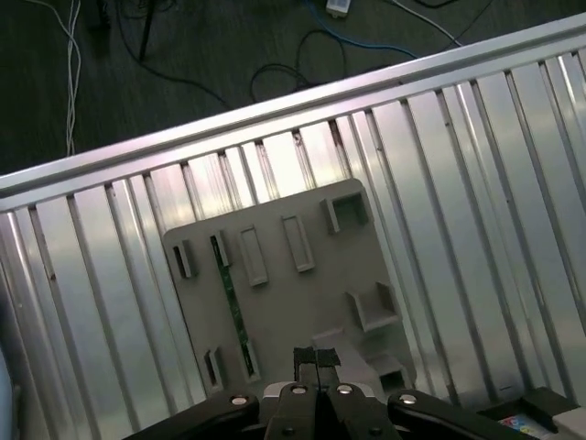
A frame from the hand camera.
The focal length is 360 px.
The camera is 37.1 cm above the work surface.
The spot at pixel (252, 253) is 1.6 cm above the work surface.
